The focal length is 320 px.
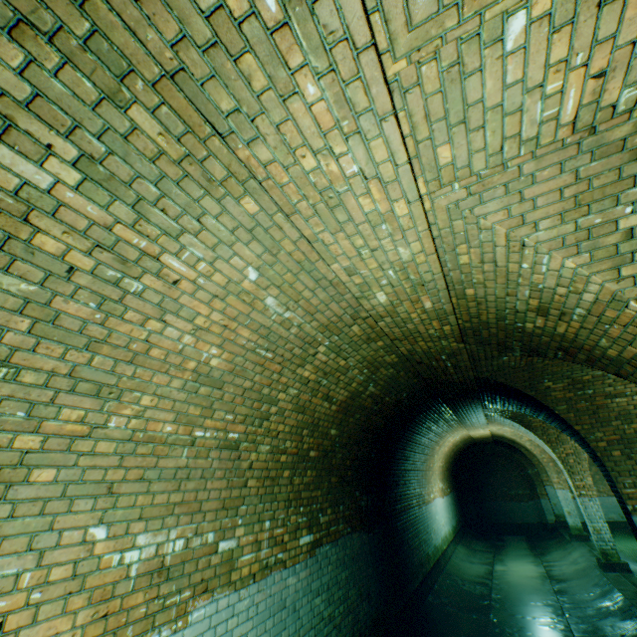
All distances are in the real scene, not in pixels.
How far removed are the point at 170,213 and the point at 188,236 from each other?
0.61 ft

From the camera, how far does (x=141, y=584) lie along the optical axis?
242 centimetres

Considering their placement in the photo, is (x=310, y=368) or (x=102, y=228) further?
(x=310, y=368)

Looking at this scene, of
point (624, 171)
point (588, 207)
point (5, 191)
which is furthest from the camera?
point (588, 207)

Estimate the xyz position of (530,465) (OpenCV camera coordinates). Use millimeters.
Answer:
(12114, 8369, 18156)

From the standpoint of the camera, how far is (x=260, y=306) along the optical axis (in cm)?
283

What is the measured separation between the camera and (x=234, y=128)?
1569mm

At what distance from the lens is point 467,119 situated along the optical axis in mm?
1724

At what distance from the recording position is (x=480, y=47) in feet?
4.70

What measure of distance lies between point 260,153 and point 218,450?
2753 mm

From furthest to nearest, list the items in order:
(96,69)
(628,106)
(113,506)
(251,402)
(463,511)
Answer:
(463,511) → (251,402) → (113,506) → (628,106) → (96,69)

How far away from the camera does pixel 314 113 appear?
1.53 meters

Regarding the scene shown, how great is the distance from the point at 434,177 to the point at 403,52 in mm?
777

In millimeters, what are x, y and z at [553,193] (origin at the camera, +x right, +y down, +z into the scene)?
(1560, -828, 2111)

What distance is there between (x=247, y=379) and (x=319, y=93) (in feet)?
8.39

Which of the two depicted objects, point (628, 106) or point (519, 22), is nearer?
point (519, 22)

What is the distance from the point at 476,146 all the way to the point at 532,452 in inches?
662

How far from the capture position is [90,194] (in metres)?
1.67

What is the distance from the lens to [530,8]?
1.33 m

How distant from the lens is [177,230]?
79.7 inches

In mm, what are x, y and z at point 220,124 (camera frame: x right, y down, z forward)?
(-476, -941, 1548)

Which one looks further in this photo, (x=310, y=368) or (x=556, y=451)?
(x=556, y=451)

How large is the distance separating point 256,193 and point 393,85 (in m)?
0.96
